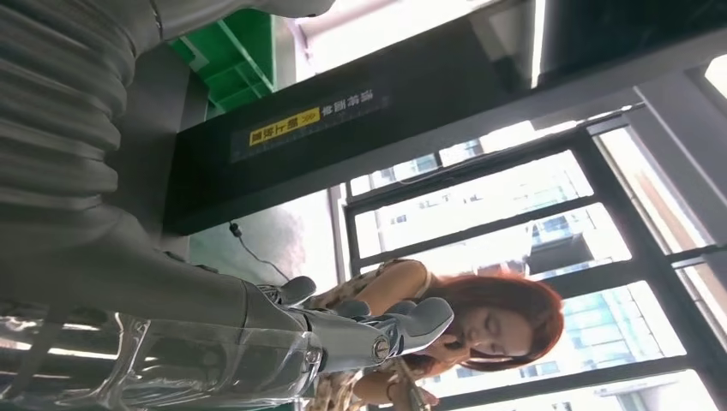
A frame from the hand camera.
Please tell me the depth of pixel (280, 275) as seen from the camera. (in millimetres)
753 mm
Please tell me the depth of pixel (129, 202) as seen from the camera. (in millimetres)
424 mm
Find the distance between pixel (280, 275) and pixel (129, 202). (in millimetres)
372 mm
